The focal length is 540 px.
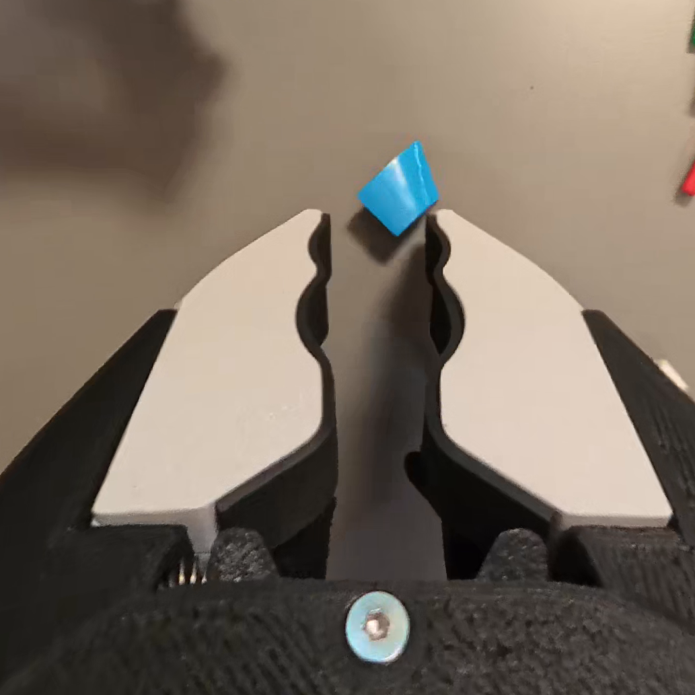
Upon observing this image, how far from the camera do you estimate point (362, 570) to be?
0.164 meters

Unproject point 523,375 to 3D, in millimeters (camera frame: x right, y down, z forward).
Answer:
(27, 3, 82)

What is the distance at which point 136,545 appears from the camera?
0.220 ft

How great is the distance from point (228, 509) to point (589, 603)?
40mm

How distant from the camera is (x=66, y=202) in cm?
16.4

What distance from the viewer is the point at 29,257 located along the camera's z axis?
169 millimetres

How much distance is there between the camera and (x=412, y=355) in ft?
0.505

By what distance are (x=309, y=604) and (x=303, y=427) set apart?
0.080ft

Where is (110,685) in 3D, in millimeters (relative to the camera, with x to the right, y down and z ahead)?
(-20, 28, 54)

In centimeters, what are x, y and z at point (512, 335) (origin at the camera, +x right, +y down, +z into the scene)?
(2.7, -0.3, 8.9)

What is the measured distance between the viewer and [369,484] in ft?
0.527

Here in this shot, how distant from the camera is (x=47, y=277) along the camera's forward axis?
0.168 m

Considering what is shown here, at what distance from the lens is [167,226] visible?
0.526ft

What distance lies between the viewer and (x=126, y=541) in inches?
2.66
